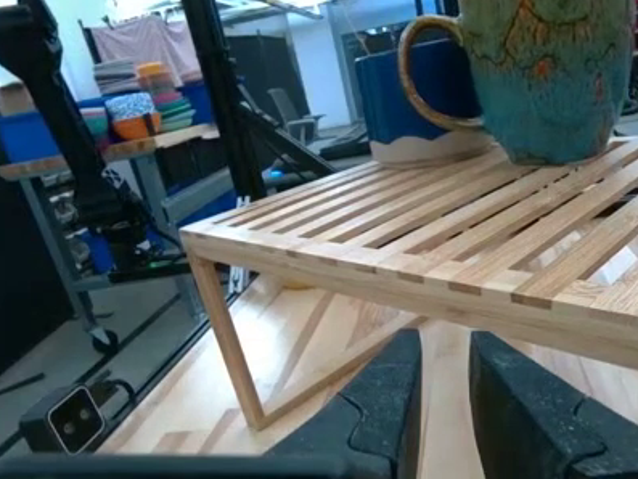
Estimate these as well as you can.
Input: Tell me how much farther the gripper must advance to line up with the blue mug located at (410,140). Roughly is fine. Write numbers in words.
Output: three hundred twenty-five millimetres
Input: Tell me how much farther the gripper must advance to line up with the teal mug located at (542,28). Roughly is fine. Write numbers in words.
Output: two hundred thirty-three millimetres
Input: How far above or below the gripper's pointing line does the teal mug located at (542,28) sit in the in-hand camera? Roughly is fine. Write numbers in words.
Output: seventy-eight millimetres up
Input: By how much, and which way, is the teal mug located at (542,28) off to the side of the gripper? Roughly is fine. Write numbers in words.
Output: seventy-five millimetres to the right
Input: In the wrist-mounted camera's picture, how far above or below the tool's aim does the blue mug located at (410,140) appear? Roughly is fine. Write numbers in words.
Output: one millimetre up
